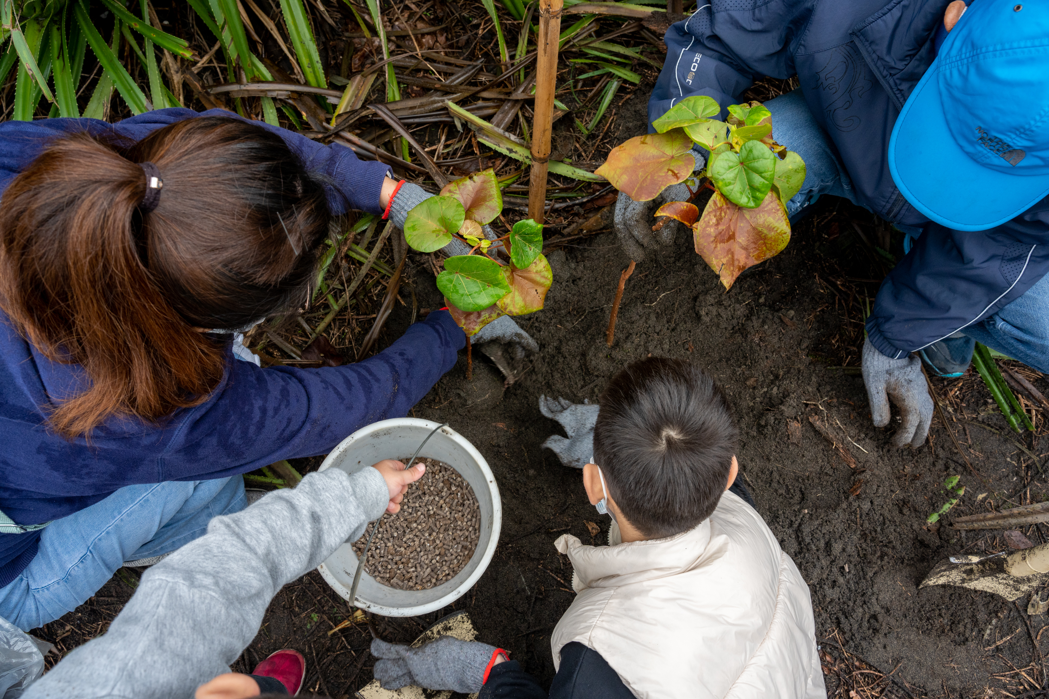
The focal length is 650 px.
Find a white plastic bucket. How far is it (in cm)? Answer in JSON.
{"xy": [396, 448], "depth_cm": 106.5}
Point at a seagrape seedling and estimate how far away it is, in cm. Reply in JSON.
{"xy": [727, 171], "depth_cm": 71.6}
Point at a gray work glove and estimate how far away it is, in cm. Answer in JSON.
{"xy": [433, 664], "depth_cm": 103.4}
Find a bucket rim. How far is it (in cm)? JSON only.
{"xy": [495, 516], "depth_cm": 93.7}
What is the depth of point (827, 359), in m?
1.143
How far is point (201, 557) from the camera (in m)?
0.655
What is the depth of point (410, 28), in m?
1.209
